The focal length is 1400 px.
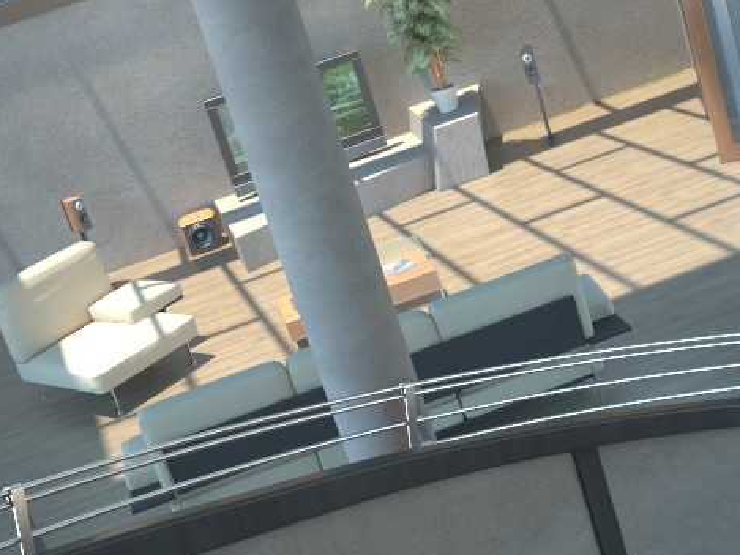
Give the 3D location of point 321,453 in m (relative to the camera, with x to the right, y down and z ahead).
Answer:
(-0.28, 1.00, 8.08)

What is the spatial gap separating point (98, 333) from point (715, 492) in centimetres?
701

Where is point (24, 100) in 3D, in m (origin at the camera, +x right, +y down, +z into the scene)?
(-3.33, -1.71, 13.40)

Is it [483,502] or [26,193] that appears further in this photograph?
[26,193]

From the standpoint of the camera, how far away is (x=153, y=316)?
11007mm

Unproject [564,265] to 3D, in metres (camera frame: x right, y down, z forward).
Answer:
(1.11, -0.07, 8.03)

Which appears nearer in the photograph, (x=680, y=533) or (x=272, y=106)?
(x=680, y=533)

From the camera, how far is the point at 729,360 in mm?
8350

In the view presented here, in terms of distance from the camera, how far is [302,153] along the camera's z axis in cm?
533

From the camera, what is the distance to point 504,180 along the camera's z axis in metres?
13.0

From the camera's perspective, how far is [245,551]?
2.98 metres

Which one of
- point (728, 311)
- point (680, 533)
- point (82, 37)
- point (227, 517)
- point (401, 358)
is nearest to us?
point (227, 517)

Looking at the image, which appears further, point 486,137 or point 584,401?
point 486,137

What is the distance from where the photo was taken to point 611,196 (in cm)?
1167

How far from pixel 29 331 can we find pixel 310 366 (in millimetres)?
3824

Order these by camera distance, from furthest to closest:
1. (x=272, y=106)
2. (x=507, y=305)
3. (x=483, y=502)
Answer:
(x=507, y=305), (x=272, y=106), (x=483, y=502)

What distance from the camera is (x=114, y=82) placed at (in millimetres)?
13511

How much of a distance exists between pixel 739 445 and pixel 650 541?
535 mm

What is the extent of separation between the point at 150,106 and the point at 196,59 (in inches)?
25.4

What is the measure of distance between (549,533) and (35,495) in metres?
1.55

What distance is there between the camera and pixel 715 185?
36.6 feet

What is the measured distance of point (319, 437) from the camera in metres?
7.97

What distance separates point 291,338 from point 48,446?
194 centimetres
